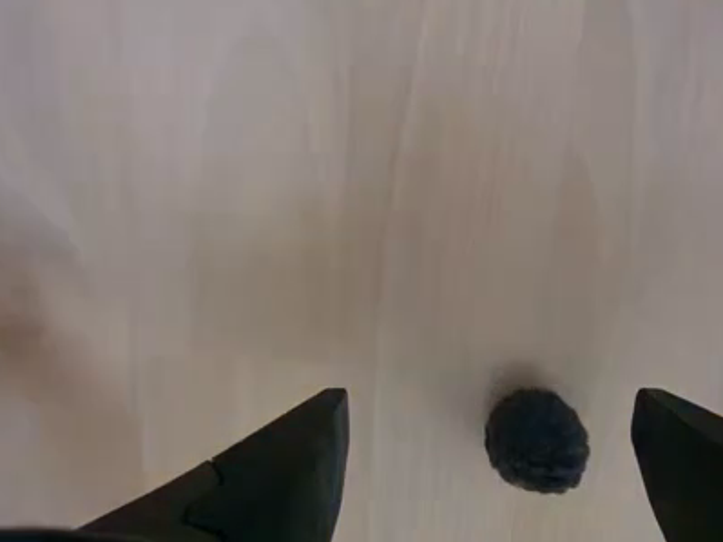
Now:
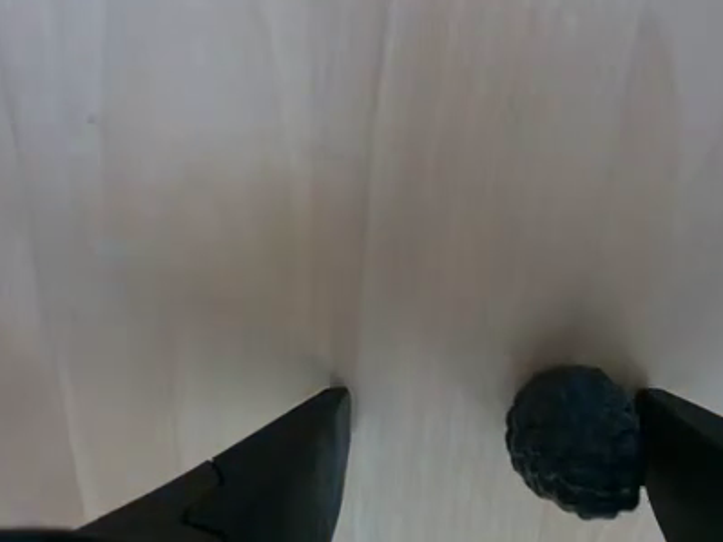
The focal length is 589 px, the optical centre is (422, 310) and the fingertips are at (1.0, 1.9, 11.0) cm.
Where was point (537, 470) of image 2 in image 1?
[508, 461]
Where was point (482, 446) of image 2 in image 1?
[468, 452]
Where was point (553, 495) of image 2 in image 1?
[520, 482]
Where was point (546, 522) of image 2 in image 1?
[517, 509]
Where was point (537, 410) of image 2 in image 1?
[506, 420]
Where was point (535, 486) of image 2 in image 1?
[507, 476]
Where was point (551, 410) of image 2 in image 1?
[516, 420]
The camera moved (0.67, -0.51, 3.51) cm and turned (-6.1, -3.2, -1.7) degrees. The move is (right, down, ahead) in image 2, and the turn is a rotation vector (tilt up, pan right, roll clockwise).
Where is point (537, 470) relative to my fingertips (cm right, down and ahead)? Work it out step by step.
Match in image 1: (508, 461)
Lens distortion: small
With the camera's turn undone = (508, 461) rotated by (6.1, 3.2, 1.7) degrees = (536, 400)
Shift in y = 400 − 470 = -70 px
Pixels from centre = 400 − 310 = 90 px
Depth = (focal length × move down − pixels from centre × move ahead) / shift = (589 × (-0.51) − 90 × 3.51) / (-70) = (-300.39 − 315.9) / (-70) = -616.29 / (-70) = 8.8 cm
Right of the camera = (x − centre x) × depth / focal length = (537 − 422) × 8.8 / 589 = 1.7 cm
Down from the camera = (y − centre y) × depth / focal length = (470 − 310) × 8.8 / 589 = 2.4 cm
Offset = (right, down, depth) − fingertips = (1.7, 2.4, 8.8) − (1.0, 1.9, 11.0) = (0.7, 0.5, -2.2) cm
Between the fingers? yes
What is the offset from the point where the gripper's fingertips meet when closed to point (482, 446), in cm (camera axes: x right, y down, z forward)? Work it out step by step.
Match in image 1: (468, 452)
Lens distortion: small
With the camera's turn undone = (468, 452) rotated by (6.1, 3.2, 1.7) degrees = (497, 389)
Shift in y = 389 − 446 = -57 px
Pixels from centre = 389 − 310 = 79 px
Depth = (focal length × move down − pixels from centre × move ahead) / shift = (589 × (-0.51) − 79 × 3.51) / (-57) = (-300.39 − 277.29) / (-57) = -577.68 / (-57) = 10.1 cm
Right of the camera = (x − centre x) × depth / focal length = (482 − 422) × 10.1 / 589 = 1.0 cm
Down from the camera = (y − centre y) × depth / focal length = (446 − 310) × 10.1 / 589 = 2.3 cm
Offset = (right, down, depth) − fingertips = (1.0, 2.3, 10.1) − (1.0, 1.9, 11.0) = (0.0, 0.4, -0.9) cm
Between the fingers? yes
